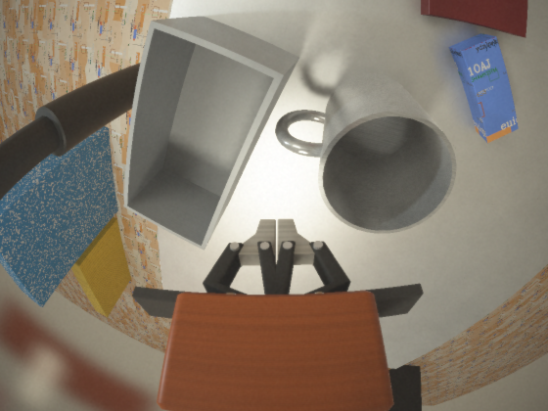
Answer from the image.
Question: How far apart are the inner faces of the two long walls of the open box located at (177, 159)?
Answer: 9.3 cm.

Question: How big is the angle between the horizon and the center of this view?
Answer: 49°.

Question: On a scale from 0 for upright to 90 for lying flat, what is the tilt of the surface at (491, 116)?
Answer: 90°.

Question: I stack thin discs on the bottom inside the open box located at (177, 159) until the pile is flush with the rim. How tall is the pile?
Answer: 8.1 cm.

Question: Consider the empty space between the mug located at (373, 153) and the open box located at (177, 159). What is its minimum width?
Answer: 1.0 cm.

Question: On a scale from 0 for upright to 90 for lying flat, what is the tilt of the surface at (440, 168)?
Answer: 0°.

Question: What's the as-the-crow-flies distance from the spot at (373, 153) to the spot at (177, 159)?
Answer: 22.6 cm.

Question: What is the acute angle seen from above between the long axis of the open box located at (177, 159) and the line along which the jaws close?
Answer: 63°.

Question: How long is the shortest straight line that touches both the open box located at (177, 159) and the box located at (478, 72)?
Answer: 14.0 cm.

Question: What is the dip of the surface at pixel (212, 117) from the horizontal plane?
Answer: 0°.

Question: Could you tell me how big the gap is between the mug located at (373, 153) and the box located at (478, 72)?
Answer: 5.5 cm.

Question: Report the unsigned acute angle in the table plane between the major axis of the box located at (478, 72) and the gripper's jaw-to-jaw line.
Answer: 58°.

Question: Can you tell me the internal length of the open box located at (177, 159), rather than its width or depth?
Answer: 18.8 cm.

